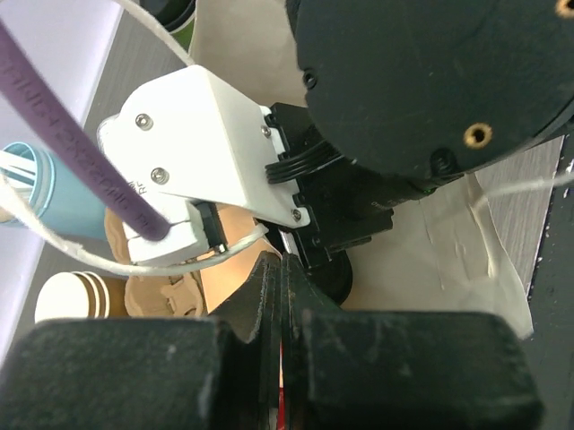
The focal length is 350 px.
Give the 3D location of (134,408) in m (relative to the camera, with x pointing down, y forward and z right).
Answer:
(0.016, 0.029, -0.013)

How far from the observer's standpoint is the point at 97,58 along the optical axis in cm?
66.0

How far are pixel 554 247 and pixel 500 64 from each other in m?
0.337

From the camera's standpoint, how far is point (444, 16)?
0.061 metres

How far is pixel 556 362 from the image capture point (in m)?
0.304

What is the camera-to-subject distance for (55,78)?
24.05 inches

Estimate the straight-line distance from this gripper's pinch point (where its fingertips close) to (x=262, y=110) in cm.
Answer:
7.0

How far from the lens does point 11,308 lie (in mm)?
617

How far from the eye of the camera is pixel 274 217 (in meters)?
0.135

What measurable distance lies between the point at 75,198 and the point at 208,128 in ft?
1.353

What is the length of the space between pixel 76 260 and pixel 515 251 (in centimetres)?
61.4

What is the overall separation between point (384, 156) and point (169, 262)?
0.068 meters

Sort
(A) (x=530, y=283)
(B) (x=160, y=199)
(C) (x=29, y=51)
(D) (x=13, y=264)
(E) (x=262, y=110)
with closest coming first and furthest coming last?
(B) (x=160, y=199), (E) (x=262, y=110), (A) (x=530, y=283), (C) (x=29, y=51), (D) (x=13, y=264)

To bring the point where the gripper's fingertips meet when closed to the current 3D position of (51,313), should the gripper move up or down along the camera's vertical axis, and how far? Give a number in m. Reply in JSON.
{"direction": "down", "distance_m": 0.093}

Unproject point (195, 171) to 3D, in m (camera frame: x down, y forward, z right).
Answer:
(-0.015, 0.116, -0.030)

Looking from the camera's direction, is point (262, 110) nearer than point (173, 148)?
No

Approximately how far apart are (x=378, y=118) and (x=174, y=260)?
69mm

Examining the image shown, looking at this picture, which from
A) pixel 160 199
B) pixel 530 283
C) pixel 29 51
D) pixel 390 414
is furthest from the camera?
pixel 29 51

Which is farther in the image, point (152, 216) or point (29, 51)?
point (29, 51)

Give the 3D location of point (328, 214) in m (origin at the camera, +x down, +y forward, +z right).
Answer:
(-0.001, 0.167, 0.019)

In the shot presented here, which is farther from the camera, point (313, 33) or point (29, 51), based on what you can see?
point (29, 51)

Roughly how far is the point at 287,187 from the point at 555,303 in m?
0.302

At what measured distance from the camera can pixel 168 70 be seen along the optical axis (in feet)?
1.872

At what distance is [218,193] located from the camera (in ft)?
0.377

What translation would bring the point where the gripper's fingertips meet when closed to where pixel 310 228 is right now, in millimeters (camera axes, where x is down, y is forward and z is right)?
(-13, 9, 14)

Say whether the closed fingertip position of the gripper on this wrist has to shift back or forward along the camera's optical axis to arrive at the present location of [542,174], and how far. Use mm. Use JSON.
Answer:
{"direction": "forward", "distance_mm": 188}

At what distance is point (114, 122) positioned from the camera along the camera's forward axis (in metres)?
0.119
